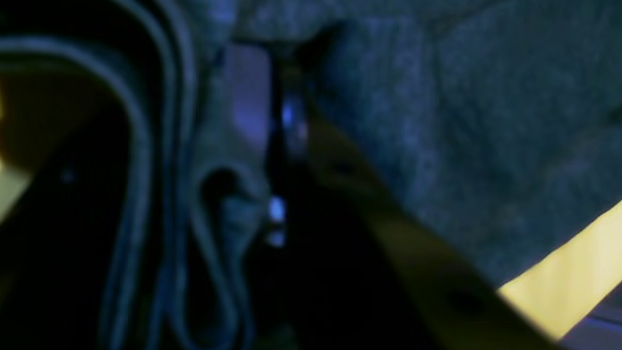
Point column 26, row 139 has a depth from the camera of 9.3 cm.
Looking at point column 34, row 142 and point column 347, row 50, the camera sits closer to point column 34, row 142.
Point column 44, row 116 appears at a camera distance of 9.5 cm.
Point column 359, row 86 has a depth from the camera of 13.5 cm.
